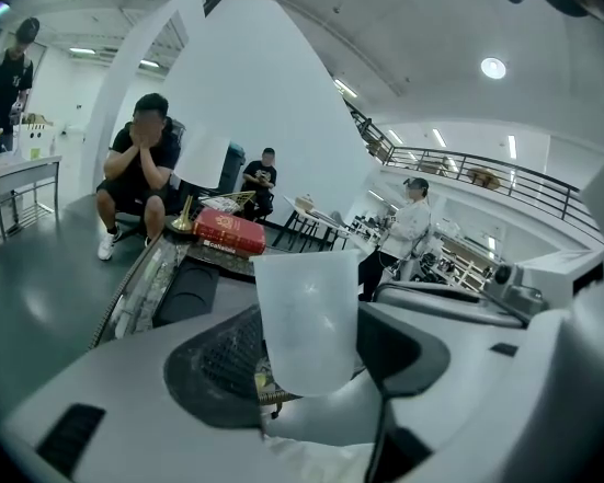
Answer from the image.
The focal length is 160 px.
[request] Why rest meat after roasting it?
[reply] Resting lets the juices settle so the meat stays moist when it is cut.
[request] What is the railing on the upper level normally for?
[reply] Keeping people from falling
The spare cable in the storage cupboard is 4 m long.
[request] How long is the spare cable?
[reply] The spare cable is 4 m long.
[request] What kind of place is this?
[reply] A large indoor workspace with white walls
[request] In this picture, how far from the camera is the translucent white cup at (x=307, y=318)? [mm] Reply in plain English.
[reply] It's about 79 millimeters away.
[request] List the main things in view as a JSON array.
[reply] ["translucent white cup", "red box", "people", "tables", "railing", "ceiling lights", "gripper"]
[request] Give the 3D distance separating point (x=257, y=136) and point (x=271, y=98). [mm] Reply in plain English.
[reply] roughly 650 millimeters
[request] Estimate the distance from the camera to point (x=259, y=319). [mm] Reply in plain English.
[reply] Approximately 83 millimeters.
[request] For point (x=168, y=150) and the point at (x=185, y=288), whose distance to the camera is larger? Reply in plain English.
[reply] That's point (x=168, y=150).
